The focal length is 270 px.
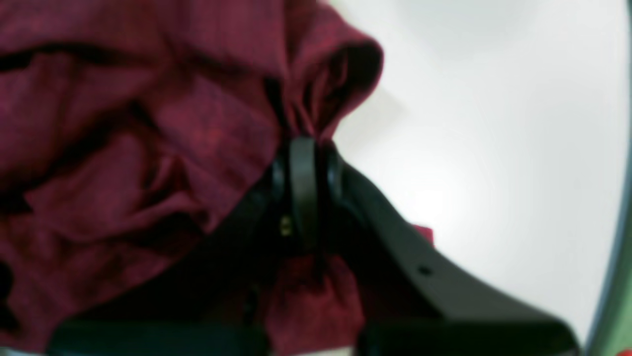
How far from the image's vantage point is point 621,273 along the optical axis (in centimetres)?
14.2

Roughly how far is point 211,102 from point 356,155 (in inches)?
2.52

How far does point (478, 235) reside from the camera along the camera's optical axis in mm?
133

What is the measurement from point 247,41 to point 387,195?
0.09 metres

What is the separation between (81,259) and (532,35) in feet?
0.71

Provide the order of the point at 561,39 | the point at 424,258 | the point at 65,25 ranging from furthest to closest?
the point at 561,39
the point at 65,25
the point at 424,258

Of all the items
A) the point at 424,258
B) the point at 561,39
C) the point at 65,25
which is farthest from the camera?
the point at 561,39

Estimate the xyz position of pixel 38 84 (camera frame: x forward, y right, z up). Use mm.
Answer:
(94, -98, 33)

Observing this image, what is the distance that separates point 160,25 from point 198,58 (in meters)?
0.02

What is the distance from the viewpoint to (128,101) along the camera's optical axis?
0.10 m

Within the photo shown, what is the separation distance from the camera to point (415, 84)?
0.401 ft

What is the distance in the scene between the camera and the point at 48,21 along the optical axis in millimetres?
93

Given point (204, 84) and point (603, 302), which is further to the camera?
point (603, 302)

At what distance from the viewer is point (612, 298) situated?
0.14 m

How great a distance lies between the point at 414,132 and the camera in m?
0.12

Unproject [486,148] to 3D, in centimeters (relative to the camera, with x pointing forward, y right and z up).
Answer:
(12.9, 8.1, 1.4)

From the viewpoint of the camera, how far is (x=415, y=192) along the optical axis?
0.417 ft

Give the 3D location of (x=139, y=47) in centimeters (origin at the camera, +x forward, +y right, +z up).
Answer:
(9.8, -6.5, 4.8)

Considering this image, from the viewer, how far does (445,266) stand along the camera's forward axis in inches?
2.37

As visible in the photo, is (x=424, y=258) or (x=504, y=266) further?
(x=504, y=266)

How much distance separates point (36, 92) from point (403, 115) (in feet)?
0.46

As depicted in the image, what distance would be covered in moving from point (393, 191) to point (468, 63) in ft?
0.22
